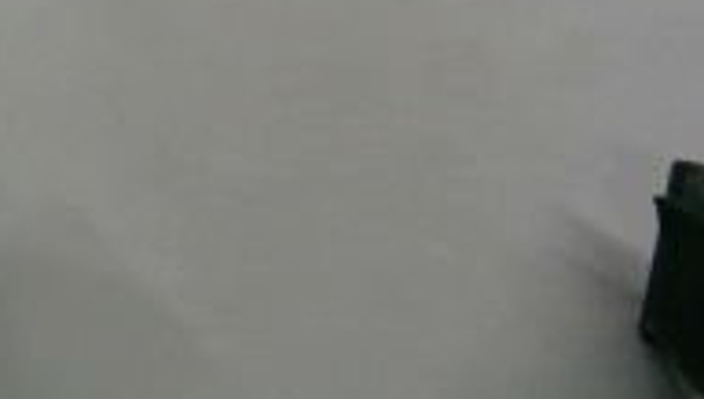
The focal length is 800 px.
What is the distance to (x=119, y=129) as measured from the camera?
0.11 metres

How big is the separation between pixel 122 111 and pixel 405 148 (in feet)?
0.13

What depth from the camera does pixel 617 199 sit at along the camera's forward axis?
0.374ft

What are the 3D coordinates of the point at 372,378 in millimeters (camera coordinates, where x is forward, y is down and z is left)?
(100, 22, -2)

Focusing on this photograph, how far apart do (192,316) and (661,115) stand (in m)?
0.07

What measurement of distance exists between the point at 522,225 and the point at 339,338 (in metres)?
0.03

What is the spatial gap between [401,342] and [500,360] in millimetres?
12

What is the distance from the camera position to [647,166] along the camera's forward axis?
0.383ft

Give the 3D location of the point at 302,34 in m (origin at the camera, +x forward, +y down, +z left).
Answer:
(0.118, -0.025, 0.008)

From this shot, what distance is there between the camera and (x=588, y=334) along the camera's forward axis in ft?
0.35

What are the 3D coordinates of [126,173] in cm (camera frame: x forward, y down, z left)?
(10.5, -0.3, 3.1)

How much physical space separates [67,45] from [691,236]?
0.08 meters

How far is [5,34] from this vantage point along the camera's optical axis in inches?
4.38

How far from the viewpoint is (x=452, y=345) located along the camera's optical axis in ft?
0.34

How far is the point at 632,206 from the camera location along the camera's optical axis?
0.11m

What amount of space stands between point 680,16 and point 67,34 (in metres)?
0.09

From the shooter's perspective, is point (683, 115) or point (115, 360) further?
point (683, 115)

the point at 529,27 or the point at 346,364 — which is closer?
the point at 346,364

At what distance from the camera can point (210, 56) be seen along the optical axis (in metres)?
0.11

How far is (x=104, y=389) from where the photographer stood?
0.09 m

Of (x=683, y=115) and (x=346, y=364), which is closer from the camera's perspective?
(x=346, y=364)
